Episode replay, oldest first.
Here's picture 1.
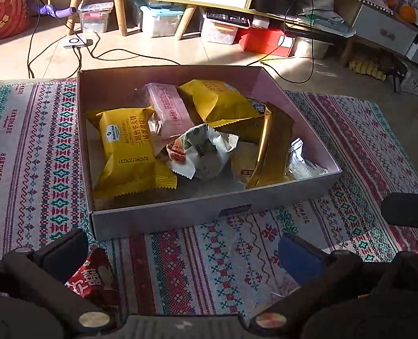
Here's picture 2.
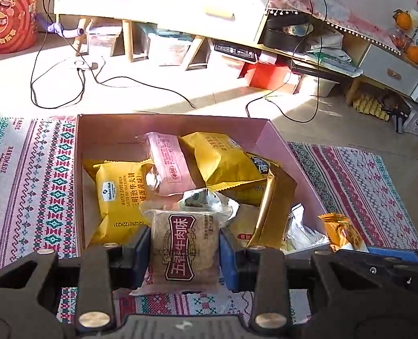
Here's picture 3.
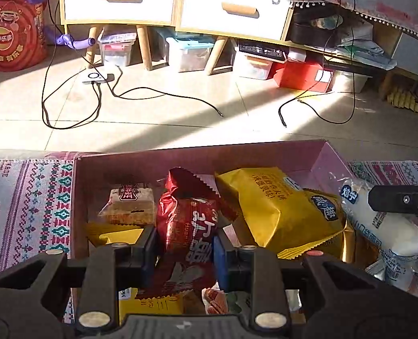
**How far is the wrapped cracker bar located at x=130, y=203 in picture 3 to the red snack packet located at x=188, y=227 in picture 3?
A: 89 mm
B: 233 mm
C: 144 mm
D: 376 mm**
A

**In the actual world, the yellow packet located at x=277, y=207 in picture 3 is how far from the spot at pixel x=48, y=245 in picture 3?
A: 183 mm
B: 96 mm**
A

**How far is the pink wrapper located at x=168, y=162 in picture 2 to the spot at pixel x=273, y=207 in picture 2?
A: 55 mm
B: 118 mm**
B

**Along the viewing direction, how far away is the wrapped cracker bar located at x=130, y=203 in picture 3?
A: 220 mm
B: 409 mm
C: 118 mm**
A

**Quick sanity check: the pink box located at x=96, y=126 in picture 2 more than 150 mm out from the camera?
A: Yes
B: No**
A

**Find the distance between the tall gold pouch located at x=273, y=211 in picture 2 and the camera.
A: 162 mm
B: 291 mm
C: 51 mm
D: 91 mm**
B

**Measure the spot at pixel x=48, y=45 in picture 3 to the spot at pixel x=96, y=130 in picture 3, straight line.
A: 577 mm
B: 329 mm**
A

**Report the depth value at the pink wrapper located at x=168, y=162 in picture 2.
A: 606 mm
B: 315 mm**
B

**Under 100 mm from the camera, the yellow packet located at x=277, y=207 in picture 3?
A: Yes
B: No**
B

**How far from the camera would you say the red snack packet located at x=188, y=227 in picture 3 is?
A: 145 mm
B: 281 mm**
A

